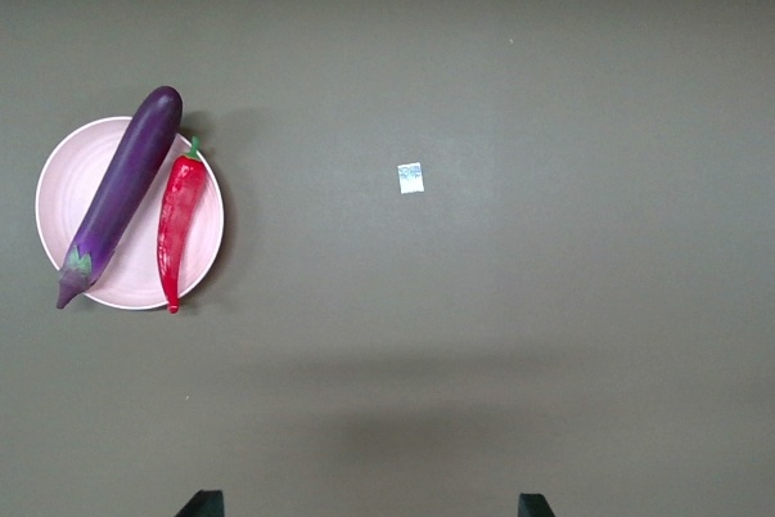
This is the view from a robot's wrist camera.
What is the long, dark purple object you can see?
An eggplant
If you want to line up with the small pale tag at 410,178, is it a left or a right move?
right
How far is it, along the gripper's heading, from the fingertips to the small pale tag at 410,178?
about 15.0 inches
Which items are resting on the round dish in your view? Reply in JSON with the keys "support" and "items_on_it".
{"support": "pink plate", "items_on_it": ["eggplant", "red chili pepper"]}
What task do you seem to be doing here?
I seem to be doing a pick-and-place task with vegetables and a plate.
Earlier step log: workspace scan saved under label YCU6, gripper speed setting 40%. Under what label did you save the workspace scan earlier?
I saved the workspace scan under the label YCU6.
